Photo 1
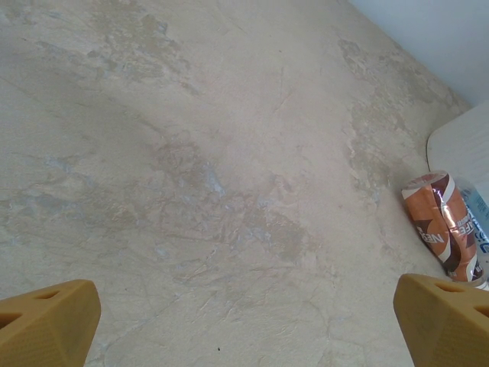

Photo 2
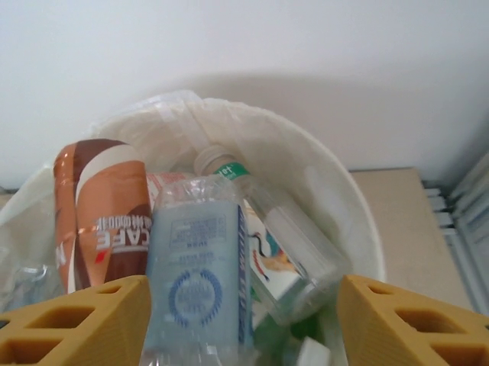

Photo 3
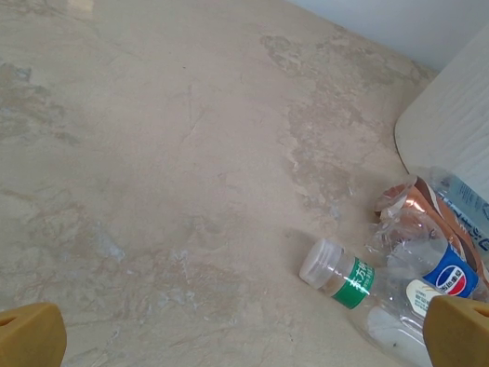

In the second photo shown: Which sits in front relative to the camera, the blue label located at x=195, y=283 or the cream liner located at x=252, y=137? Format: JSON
{"result": "blue label"}
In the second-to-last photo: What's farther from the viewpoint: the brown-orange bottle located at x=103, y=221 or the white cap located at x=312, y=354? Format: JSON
{"result": "white cap"}
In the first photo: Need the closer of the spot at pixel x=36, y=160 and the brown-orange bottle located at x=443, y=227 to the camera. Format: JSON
{"result": "spot at pixel x=36, y=160"}
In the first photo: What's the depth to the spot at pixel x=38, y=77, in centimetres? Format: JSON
{"result_cm": 22.9}
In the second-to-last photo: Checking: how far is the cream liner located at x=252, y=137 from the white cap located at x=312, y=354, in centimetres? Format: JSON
{"result_cm": 16.5}
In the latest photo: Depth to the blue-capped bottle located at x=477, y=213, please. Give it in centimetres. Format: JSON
{"result_cm": 38.7}
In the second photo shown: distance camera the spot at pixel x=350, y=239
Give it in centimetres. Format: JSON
{"result_cm": 19.8}
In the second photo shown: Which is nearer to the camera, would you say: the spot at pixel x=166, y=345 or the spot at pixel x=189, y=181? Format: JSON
{"result": "spot at pixel x=166, y=345"}
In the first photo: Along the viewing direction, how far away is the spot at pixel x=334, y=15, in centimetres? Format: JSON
{"result_cm": 50.8}
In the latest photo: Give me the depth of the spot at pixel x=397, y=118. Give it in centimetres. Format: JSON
{"result_cm": 53.9}
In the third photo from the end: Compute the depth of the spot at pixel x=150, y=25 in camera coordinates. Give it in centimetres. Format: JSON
{"result_cm": 30.2}
